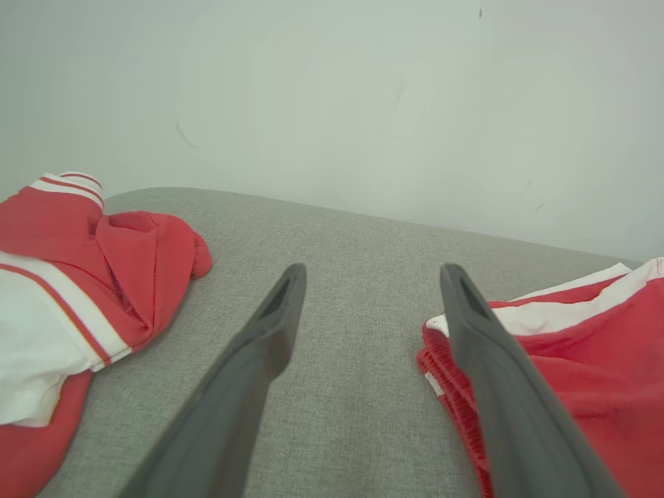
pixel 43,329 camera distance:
18 centimetres
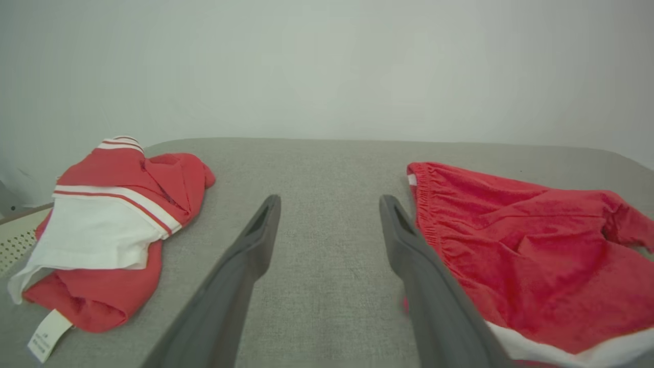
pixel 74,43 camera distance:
45 centimetres
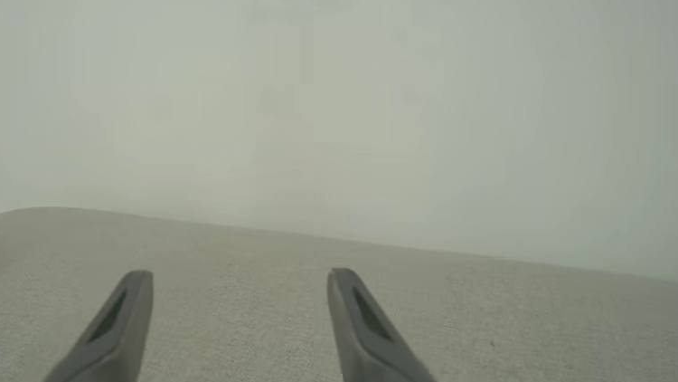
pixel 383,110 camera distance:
52 centimetres
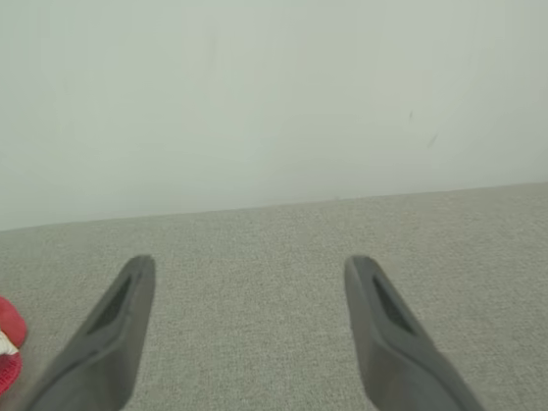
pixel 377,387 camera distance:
8 centimetres
